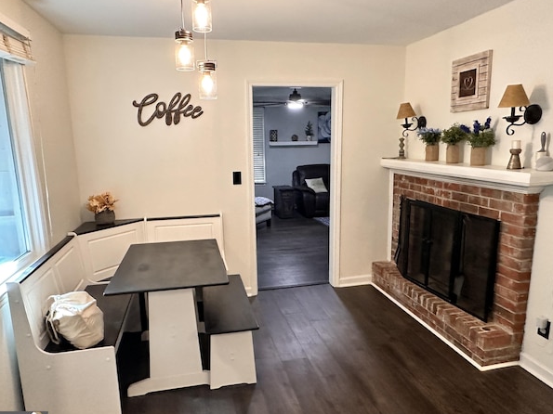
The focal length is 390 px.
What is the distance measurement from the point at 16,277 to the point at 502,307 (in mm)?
3013

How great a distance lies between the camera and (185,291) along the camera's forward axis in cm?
228

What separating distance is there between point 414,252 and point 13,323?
3036mm

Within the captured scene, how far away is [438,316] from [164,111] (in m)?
2.85

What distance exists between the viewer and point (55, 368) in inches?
80.2

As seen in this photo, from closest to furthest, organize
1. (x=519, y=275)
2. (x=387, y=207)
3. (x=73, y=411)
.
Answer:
(x=73, y=411) < (x=519, y=275) < (x=387, y=207)

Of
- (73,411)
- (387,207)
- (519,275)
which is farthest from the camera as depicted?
(387,207)

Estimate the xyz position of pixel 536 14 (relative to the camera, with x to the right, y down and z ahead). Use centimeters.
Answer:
(161, -119, 240)

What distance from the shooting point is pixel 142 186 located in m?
3.54

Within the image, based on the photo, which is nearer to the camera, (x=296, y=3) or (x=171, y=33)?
(x=296, y=3)

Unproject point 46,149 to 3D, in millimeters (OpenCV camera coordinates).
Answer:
(-1587, -395, 2701)

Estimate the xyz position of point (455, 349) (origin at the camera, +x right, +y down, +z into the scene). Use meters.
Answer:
(1.30, 1.03, 2.79)

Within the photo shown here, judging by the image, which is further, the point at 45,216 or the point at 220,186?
the point at 220,186

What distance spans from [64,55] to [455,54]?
320 cm

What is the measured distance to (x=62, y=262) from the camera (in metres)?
2.68

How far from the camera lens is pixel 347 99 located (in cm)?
377

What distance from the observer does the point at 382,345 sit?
2880mm

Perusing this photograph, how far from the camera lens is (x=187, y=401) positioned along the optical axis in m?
2.28

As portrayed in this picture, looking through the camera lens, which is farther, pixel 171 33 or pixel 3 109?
pixel 171 33

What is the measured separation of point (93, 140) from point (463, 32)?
124 inches

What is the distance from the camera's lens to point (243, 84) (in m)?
3.57

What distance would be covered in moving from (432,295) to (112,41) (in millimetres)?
3421

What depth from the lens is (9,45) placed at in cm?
211
